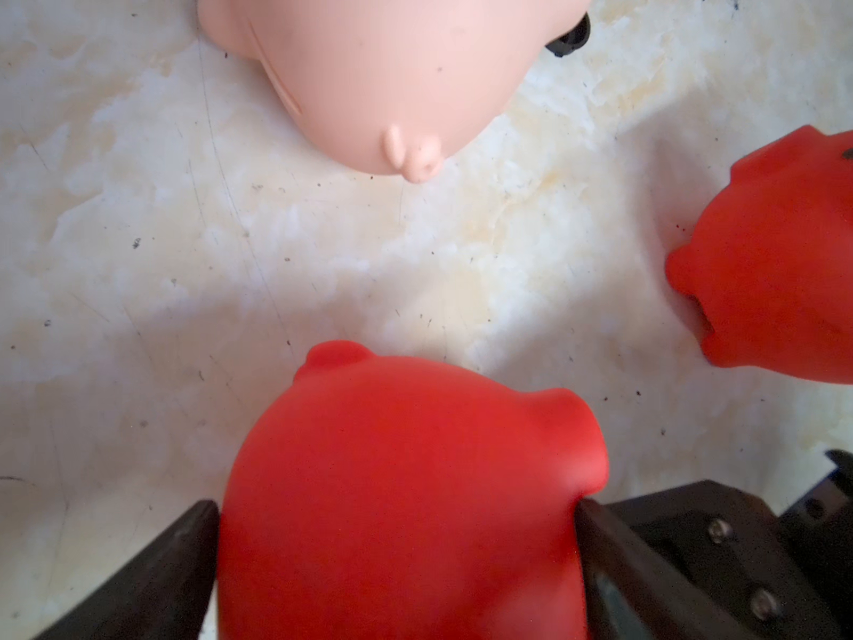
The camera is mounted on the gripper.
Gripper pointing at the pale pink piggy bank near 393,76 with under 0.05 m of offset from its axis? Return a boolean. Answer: False
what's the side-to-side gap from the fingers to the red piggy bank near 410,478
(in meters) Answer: 0.004 m to the right.
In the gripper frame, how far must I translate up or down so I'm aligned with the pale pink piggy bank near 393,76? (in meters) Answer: 0.099 m up.
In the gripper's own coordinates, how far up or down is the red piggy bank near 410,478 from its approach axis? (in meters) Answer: 0.024 m up.
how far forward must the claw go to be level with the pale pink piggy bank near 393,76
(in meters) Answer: 0.057 m.
